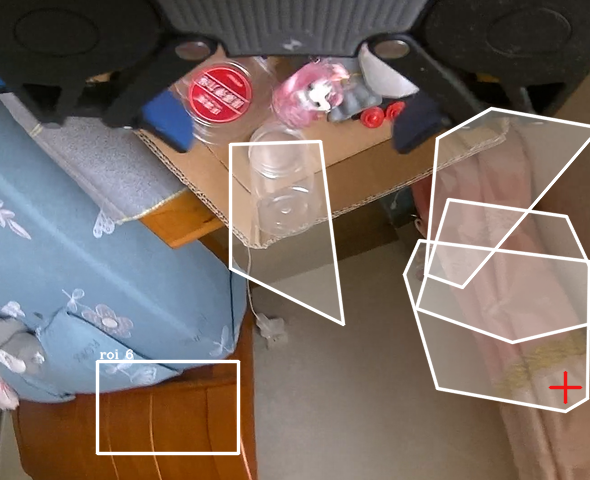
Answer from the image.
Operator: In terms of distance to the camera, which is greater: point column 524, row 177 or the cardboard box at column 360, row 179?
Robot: Point column 524, row 177
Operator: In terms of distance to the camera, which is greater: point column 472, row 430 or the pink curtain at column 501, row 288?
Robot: Point column 472, row 430
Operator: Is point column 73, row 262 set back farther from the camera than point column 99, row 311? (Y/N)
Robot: N
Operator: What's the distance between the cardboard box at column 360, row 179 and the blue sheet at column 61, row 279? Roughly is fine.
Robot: 69 cm
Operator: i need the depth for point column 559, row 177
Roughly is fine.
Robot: 49 cm
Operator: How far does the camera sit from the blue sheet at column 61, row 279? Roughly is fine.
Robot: 63 cm
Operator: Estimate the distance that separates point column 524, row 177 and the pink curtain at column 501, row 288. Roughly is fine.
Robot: 25 cm
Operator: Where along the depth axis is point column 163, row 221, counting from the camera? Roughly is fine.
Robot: 38 cm
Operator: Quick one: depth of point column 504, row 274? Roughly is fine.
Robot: 61 cm
